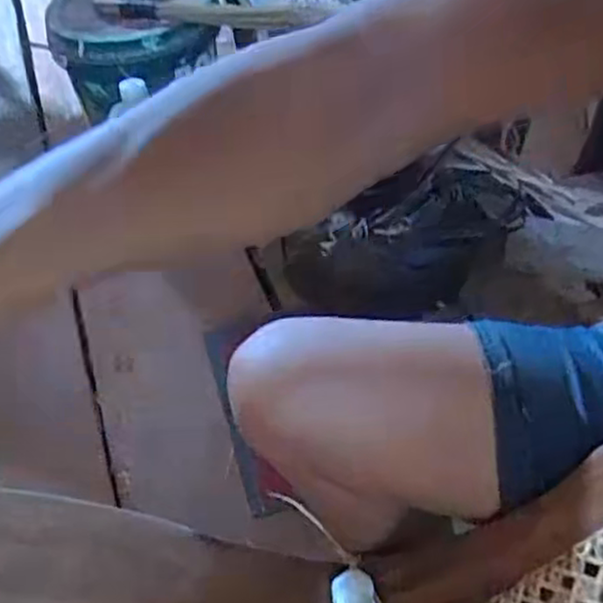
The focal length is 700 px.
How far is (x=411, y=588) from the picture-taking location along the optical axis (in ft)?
1.669

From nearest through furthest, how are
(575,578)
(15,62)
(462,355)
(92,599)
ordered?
(92,599), (575,578), (462,355), (15,62)

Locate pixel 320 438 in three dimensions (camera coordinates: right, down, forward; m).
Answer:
(0.013, 0.094, 0.483)

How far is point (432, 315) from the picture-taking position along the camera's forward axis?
3.603ft

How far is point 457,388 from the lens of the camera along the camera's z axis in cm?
47.7

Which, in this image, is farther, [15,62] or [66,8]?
[15,62]

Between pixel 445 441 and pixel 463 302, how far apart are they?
0.635 m

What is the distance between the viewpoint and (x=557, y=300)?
41.95 inches

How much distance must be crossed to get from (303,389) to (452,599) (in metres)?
0.180

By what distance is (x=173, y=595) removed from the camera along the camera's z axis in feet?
1.378

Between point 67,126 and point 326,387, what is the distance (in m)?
1.275

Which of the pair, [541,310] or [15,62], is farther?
[15,62]

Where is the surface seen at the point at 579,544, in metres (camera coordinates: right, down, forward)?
(0.168, 0.147, 0.437)

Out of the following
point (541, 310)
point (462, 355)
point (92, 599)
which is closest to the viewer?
point (92, 599)

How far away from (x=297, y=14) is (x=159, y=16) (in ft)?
0.758

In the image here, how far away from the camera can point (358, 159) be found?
315 mm

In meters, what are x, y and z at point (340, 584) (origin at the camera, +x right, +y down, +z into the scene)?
(0.028, 0.208, 0.517)

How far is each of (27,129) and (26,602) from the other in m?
1.375

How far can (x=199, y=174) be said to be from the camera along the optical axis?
0.950 ft

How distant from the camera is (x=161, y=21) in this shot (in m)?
1.080

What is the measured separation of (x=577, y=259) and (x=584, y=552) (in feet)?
2.335

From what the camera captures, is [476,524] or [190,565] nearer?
[190,565]

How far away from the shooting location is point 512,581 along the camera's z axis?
46.9 cm
